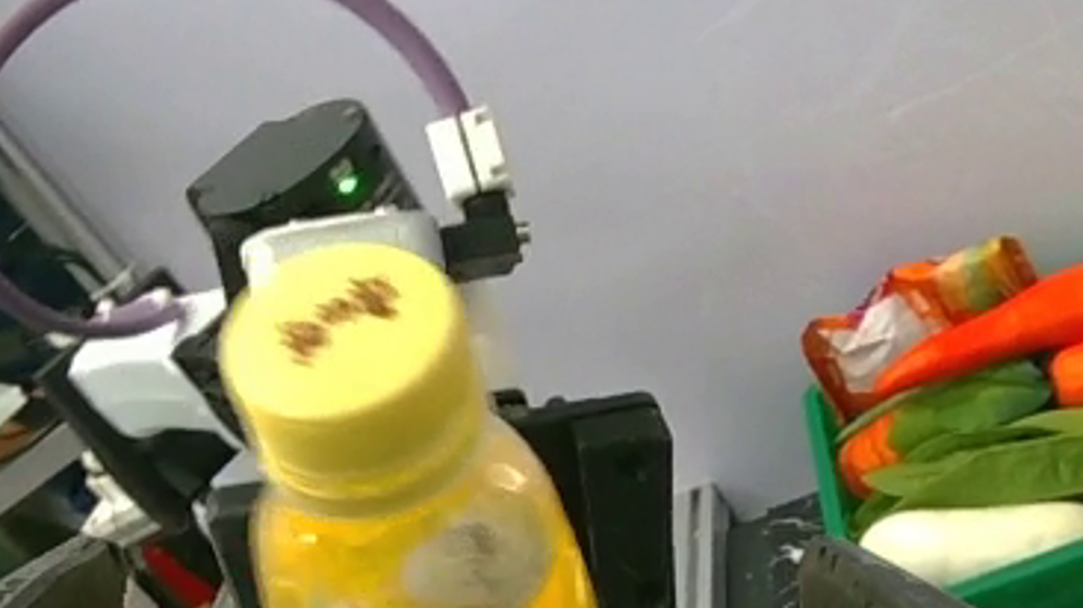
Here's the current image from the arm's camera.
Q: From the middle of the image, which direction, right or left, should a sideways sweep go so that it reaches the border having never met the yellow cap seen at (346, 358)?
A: Right
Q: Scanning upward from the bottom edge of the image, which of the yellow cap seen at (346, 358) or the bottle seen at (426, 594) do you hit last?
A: The yellow cap
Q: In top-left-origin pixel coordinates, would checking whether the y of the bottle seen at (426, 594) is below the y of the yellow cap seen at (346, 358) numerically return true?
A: No
